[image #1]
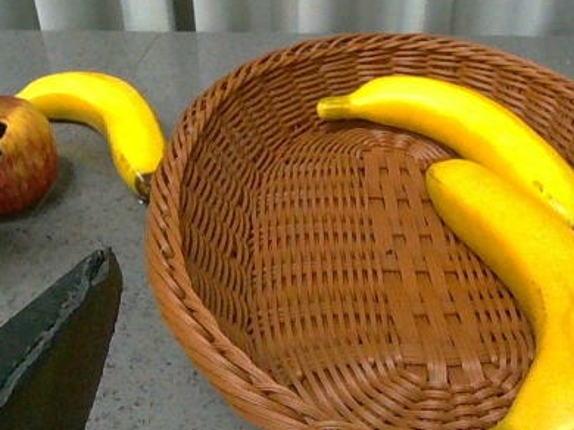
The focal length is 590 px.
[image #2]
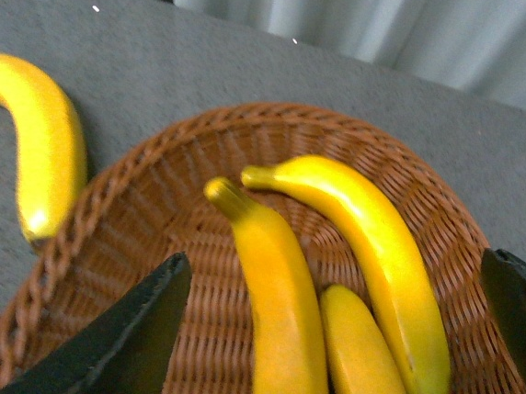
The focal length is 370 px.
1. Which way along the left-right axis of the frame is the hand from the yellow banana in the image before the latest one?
Left.
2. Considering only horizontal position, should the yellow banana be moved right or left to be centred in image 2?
Right.
